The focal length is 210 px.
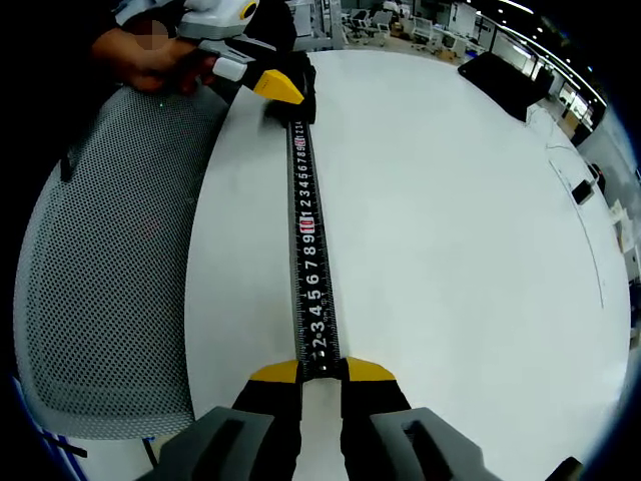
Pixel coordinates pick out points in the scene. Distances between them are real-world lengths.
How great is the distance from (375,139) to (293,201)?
118mm

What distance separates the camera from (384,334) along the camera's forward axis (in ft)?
0.42

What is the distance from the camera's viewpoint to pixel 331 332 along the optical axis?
0.370 feet

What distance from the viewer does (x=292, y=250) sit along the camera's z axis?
14.1 centimetres

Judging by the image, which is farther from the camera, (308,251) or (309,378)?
(308,251)

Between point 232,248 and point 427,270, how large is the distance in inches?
5.83

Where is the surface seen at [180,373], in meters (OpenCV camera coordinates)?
(-0.116, 0.098, 0.126)

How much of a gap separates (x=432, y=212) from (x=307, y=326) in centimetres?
13.3

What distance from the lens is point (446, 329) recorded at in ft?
0.41

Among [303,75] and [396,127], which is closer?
[303,75]

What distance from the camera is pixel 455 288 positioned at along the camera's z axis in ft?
0.44

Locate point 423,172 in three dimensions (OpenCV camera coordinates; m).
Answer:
(0.096, -0.077, 0.175)

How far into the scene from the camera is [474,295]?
132 mm

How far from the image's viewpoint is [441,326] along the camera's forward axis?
126mm

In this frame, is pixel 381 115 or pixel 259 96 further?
pixel 259 96

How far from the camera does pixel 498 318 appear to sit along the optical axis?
123 millimetres

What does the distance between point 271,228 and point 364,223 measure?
7.0cm
